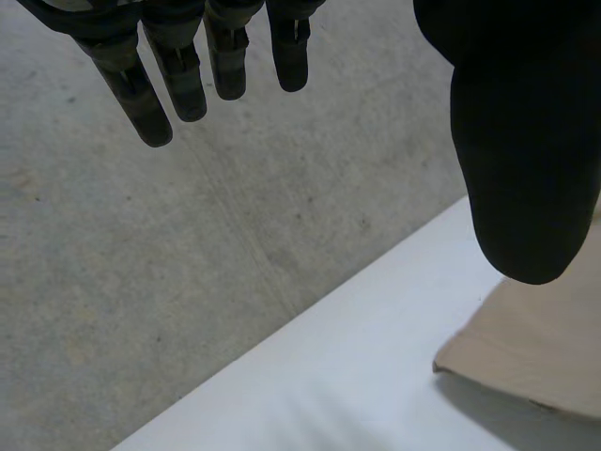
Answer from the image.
The tan shorts at (535, 351) — depth?
(A) 45.4 centimetres (B) 27.6 centimetres
-> B
How far off is point (69, 273) from whoever took this picture?
(A) 54.4 centimetres (B) 78.2 centimetres
-> A
I need to know: is point (457, 234) over 27 centimetres from the camera?
(A) Yes (B) No
-> A
How much farther off is point (90, 216) than point (361, 349)?
(A) 6.5 centimetres (B) 30.6 centimetres (C) 14.1 centimetres (D) 3.0 centimetres
-> C
How far into the scene is point (123, 275), counting from the camera?
(A) 57.0 centimetres (B) 31.5 centimetres (C) 102.9 centimetres
-> A
From where the camera sits, does point (363, 303) lie nearer than point (334, 43)?
(A) Yes (B) No
-> A
